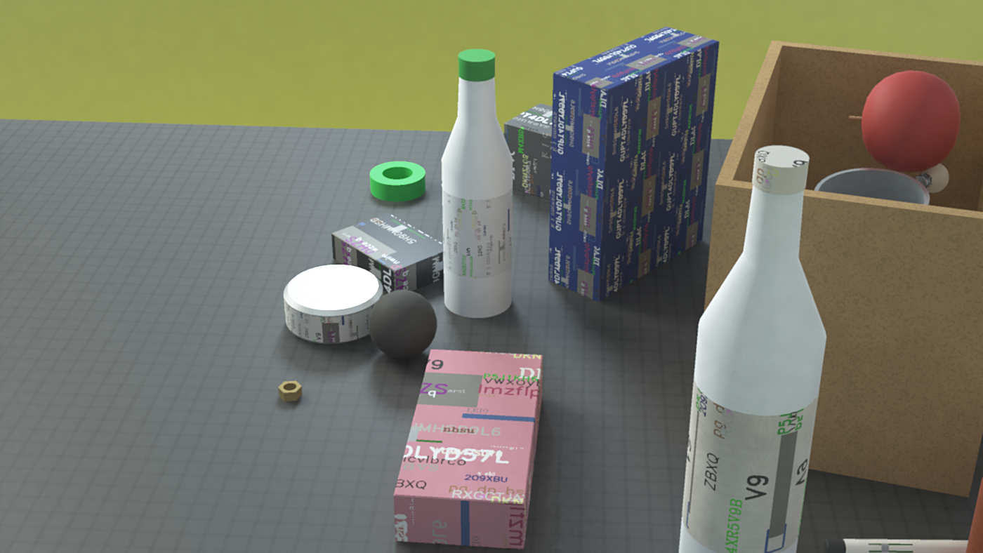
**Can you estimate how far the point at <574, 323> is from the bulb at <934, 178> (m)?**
I'd say 0.321 m.

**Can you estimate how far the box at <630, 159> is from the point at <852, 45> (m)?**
I'd say 3.407 m.

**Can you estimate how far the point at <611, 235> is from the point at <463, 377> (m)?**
I'd say 0.231 m.

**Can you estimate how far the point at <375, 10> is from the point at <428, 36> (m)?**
I'd say 0.317 m.

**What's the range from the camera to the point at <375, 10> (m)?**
Approximately 4.670 m.

